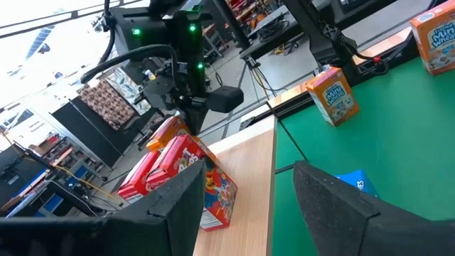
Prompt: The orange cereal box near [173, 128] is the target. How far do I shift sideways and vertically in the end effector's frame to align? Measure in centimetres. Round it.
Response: left by 11 cm, down by 9 cm

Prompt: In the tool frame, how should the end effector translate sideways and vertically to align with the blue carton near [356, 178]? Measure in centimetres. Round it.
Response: right by 14 cm, down by 9 cm

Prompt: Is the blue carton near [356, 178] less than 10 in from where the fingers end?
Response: yes

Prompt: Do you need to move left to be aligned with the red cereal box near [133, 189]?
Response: yes

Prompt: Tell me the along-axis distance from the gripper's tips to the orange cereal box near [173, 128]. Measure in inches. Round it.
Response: about 12 in

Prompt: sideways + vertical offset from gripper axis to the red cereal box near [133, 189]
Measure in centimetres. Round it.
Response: left by 14 cm, down by 12 cm

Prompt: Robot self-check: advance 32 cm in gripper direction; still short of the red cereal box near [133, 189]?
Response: no

